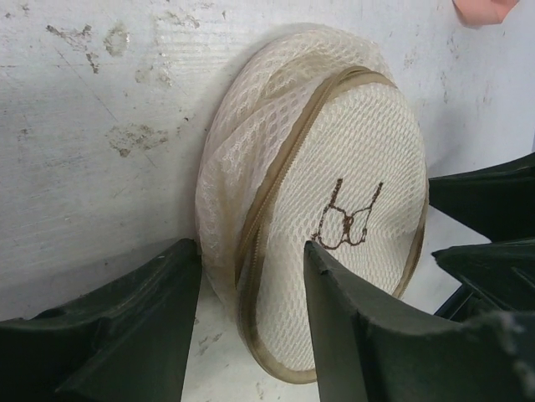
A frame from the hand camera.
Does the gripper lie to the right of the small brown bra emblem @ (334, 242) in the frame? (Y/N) N.
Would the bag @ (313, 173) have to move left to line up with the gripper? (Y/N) Y.
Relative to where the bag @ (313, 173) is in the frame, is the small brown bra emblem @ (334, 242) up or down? down
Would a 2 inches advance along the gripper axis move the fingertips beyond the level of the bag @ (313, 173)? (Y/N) Y.
